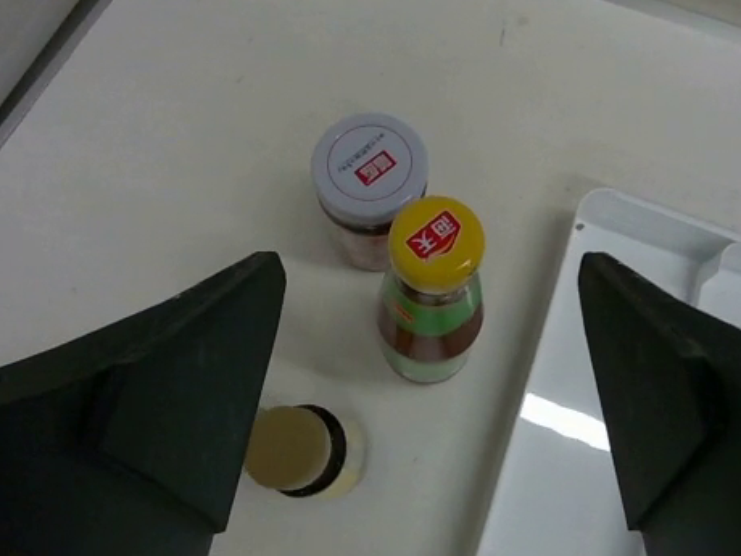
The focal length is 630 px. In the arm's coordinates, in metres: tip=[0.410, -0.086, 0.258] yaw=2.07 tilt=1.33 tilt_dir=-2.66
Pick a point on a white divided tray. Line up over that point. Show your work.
White divided tray: pixel (554, 522)
Where the gripper would land: (405, 404)
Gap right in the picture: about 0.085 m
Gap up in the picture: about -0.063 m
Picture right, in the arm's axes = (cos(yaw), sin(yaw)) = (cos(2.07), sin(2.07)) = (-0.479, 0.878)
Picture up, in the arm's axes = (-sin(yaw), cos(yaw)) = (-0.878, -0.479)
Move = gap right * picture right + gap up * picture up = 0.085 * (-0.479, 0.878) + (-0.063) * (-0.878, -0.479) = (0.015, 0.105) m
Goal = tip + move = (0.410, -0.086) + (0.015, 0.105) = (0.425, 0.019) m
Distance to move = sqrt(0.015^2 + 0.105^2) = 0.106 m
Lined up already (within 0.02 m)? 0.106 >= 0.02, so no
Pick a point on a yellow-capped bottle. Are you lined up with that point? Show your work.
Yellow-capped bottle: pixel (430, 308)
Where the gripper would land: (405, 404)
Gap right in the picture: about 0.006 m
Gap up in the picture: about 0.015 m
Picture right, in the arm's axes = (cos(yaw), sin(yaw)) = (cos(2.07), sin(2.07)) = (-0.479, 0.878)
Picture up, in the arm's axes = (-sin(yaw), cos(yaw)) = (-0.878, -0.479)
Move = gap right * picture right + gap up * picture up = 0.006 * (-0.479, 0.878) + 0.015 * (-0.878, -0.479) = (-0.016, -0.002) m
Goal = tip + move = (0.410, -0.086) + (-0.016, -0.002) = (0.394, -0.088) m
Distance to move = sqrt((-0.016)^2 + (-0.002)^2) = 0.016 m
Lined up (within 0.02 m)? 0.016 < 0.02, so yes
